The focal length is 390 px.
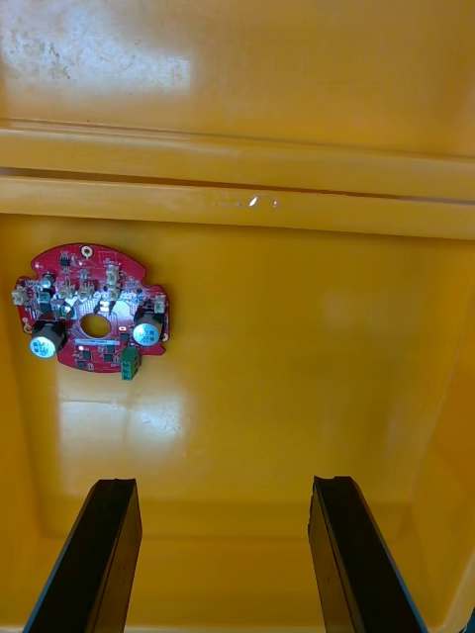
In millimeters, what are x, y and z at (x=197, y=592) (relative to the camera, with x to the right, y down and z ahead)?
(-23, 214, 287)

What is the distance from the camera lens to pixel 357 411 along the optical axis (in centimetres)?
27.9

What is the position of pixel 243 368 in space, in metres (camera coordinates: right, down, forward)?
(0.011, 0.041, 0.263)

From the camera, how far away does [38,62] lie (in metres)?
0.20

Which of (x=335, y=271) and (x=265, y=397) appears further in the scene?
(x=265, y=397)

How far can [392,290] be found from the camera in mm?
245

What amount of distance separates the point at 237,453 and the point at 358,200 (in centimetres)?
20.6

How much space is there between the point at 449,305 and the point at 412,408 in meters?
0.08

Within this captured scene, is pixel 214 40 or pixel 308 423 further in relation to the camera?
pixel 308 423

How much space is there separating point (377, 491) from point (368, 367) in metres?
0.12

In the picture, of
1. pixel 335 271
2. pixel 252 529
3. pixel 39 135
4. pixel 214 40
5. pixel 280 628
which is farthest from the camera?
pixel 252 529

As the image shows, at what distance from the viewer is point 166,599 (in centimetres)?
28.3

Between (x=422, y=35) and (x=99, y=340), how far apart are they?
0.806 feet

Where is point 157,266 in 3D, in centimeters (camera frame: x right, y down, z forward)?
(-4.2, -2.4, 23.4)

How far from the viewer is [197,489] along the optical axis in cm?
30.3

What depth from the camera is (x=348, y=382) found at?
10.62 inches

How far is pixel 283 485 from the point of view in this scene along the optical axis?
30.4 centimetres

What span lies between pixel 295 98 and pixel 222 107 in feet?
0.13

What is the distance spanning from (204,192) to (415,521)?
30.8 cm

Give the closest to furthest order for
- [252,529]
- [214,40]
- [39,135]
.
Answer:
[39,135], [214,40], [252,529]

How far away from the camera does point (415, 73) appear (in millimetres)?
201

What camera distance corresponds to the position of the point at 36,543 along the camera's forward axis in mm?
305
